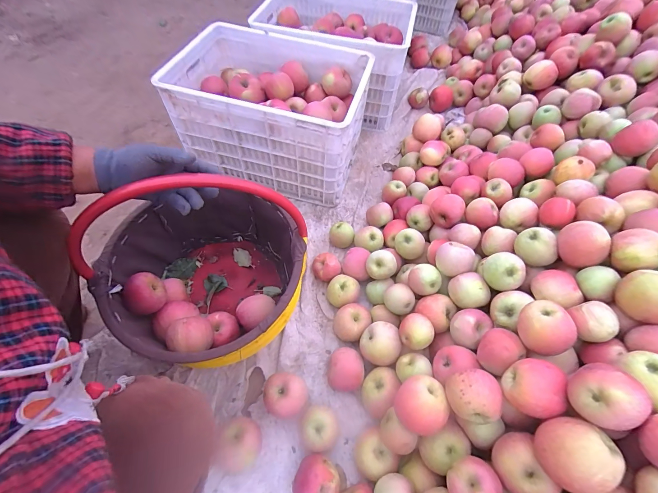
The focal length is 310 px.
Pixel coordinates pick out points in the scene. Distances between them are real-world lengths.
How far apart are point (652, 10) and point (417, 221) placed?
111.2 centimetres

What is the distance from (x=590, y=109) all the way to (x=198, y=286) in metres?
1.17

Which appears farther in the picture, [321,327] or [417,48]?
[417,48]

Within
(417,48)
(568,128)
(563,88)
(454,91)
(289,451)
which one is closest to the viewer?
(289,451)

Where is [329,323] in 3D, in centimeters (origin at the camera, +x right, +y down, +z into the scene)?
(0.2, 18.4, 72.2)

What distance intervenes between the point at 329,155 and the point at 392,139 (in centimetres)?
49.8

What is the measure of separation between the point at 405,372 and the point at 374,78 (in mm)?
883

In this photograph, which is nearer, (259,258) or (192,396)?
(192,396)

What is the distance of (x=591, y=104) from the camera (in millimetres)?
859

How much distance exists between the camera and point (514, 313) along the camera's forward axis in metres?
0.54

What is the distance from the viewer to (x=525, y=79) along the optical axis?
1.05 m

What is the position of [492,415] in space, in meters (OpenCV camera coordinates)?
(0.237, 0.245, 0.435)

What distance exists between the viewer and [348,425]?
1.999 ft

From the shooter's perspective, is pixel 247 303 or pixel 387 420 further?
pixel 247 303

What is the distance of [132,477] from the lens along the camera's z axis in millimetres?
285

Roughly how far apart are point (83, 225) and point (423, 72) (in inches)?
57.58

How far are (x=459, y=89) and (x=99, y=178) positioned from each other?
1.29m

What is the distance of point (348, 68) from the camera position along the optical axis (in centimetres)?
90.7

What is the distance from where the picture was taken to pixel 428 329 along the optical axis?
22.63 inches

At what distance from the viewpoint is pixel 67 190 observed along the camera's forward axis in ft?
1.28

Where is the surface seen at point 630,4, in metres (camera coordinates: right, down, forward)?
(1.031, -0.825, 1.044)

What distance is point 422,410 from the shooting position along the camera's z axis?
1.530ft

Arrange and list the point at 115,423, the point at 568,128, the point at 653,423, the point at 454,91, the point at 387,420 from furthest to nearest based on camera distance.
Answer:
the point at 454,91
the point at 568,128
the point at 387,420
the point at 653,423
the point at 115,423
